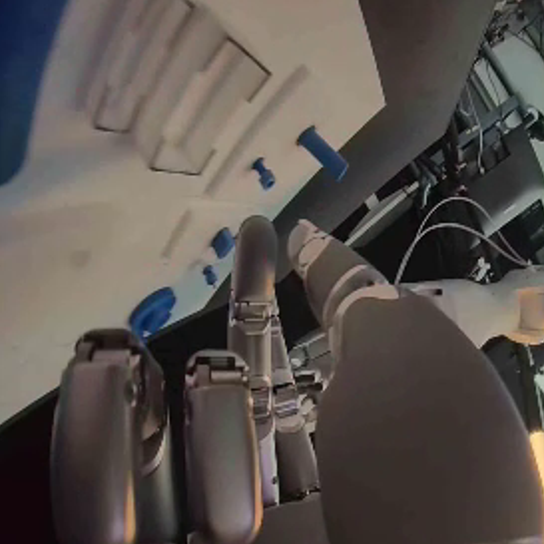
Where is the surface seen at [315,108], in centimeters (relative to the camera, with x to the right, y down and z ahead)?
(3.2, -11.1, 21.3)

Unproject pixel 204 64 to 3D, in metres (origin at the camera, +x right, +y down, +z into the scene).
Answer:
(-0.032, -0.073, 0.108)

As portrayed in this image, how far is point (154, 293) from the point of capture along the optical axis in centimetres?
29.1

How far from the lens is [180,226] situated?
231mm

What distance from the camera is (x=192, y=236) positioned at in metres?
0.26

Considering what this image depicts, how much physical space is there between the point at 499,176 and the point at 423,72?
1.33 meters

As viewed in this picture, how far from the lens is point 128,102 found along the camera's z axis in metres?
0.10

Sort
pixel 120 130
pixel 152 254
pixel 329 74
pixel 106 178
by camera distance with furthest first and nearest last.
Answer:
pixel 152 254
pixel 329 74
pixel 106 178
pixel 120 130

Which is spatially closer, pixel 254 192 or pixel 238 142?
pixel 238 142

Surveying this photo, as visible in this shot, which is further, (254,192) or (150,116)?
(254,192)

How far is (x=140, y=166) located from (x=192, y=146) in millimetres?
36

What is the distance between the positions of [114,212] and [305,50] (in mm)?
144

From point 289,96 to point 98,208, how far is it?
0.14m

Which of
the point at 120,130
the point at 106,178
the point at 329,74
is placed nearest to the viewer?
the point at 120,130

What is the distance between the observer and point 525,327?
0.35 m

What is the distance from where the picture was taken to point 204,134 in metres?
0.14

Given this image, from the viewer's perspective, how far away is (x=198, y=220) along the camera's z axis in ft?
0.80

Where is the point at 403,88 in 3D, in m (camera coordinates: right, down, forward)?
(0.148, -0.187, 0.281)

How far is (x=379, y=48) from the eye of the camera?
7.64 inches

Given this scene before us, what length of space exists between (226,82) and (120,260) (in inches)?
5.57

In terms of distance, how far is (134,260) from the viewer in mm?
219

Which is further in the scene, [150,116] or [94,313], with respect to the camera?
[94,313]
